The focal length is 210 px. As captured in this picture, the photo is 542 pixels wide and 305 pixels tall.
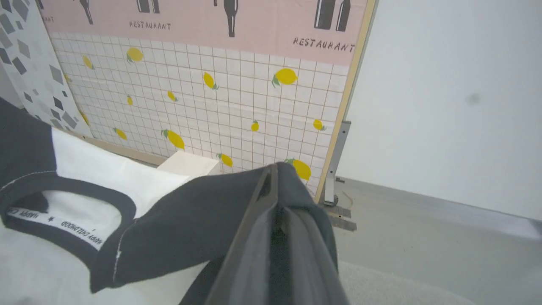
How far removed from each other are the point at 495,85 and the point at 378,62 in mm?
389

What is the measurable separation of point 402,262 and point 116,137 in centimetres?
144.0

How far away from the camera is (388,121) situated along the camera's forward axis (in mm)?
835

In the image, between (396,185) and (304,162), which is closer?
(304,162)

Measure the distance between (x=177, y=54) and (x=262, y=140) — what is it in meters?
0.436

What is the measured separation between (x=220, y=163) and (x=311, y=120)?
18.68 inches

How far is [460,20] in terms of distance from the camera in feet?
1.994

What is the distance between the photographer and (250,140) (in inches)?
33.31

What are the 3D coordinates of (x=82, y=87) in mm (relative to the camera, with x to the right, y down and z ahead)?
(-905, -306, 968)

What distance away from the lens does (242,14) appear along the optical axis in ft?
2.010

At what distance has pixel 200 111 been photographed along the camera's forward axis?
84.3cm

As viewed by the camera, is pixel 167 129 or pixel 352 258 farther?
pixel 167 129

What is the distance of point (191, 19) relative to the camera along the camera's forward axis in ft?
2.177

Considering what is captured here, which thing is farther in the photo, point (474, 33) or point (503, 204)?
point (503, 204)

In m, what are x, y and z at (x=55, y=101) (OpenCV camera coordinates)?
(-1.166, -0.269, 1.079)

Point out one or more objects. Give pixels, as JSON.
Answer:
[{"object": "collar", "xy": [76, 199]}, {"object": "garment", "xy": [182, 228]}]

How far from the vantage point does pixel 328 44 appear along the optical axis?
1.935 ft

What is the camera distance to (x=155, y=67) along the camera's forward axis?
0.795m
